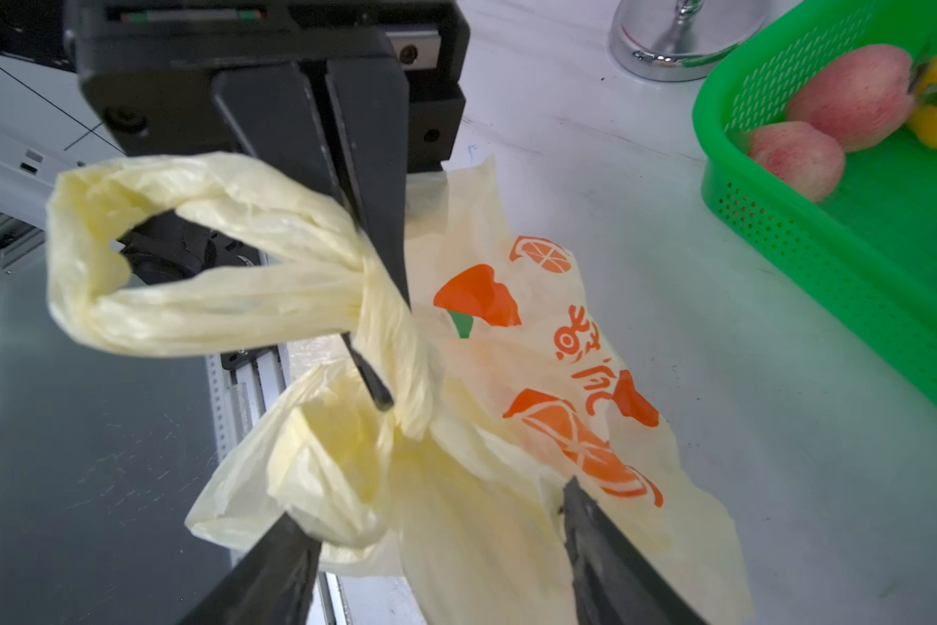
- The basket at (845, 260) — how much sideways and how much up or down to line up? Round it.
- 25 cm right, then 2 cm up
- How far past the fingertips, in the pointing direction, is the basket at (845, 260)? Round it.
- 14 cm
